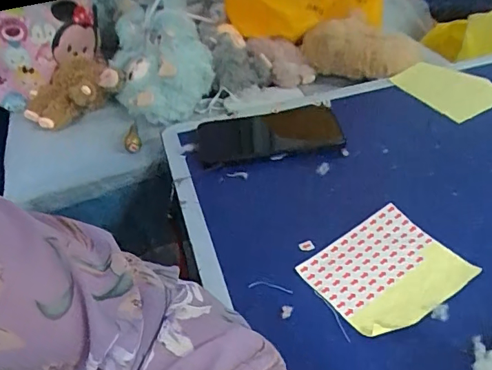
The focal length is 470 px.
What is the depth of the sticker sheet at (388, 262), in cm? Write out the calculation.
Edges: (295, 267), (481, 271)
Real size ≈ 15.9 cm
Size in pixels = sqrt((481 - 295)^2 + (271 - 267)^2) = 186 px
Depth = focal length * real size / size in pixels = 470 * 15.9 / 186 = 40.2 cm
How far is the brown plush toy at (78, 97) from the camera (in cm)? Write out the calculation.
Edges: (38, 125), (104, 62)
Real size ≈ 12.6 cm
Size in pixels = sqrt((104 - 38)^2 + (125 - 62)^2) = 91 px
Depth = focal length * real size / size in pixels = 470 * 12.6 / 91 = 65.1 cm
